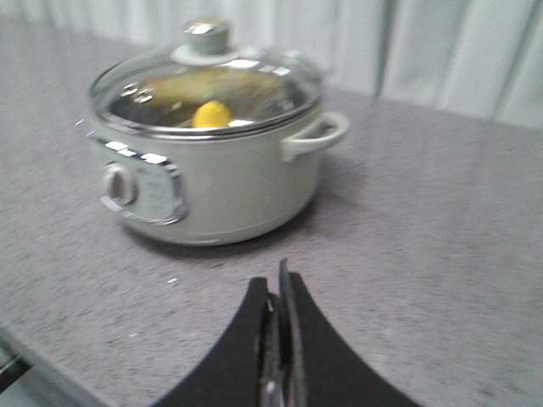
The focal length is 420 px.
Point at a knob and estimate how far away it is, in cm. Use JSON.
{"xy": [120, 182], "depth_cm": 37.5}
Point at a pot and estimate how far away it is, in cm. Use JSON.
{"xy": [209, 135], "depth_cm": 34.6}
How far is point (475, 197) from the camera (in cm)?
50.7
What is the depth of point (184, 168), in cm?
35.7
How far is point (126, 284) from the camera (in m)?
0.399
